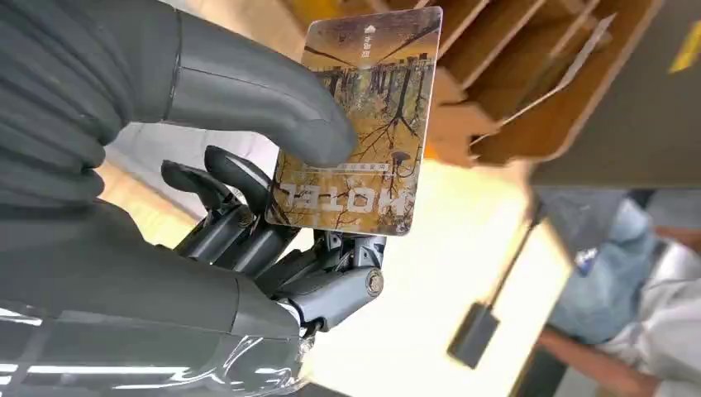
**Depth-wise, how much farther is the point at (415, 240) than the point at (495, 40)?**
151 mm

**the point at (541, 151) or the point at (445, 257) nearer to camera**
the point at (541, 151)

**Out of the point at (638, 97) and the point at (505, 152), which one is the farther away?**
the point at (638, 97)

**If I'm looking through this camera, how far away is the point at (438, 141)?**
238 mm

**How far do you reckon the point at (541, 151) is from the point at (415, 240)?**
170 mm

**Distance, the point at (495, 40) to the point at (445, 257)?**
236 mm

**Distance from the point at (638, 97) to the point at (438, 141)?**
283 mm

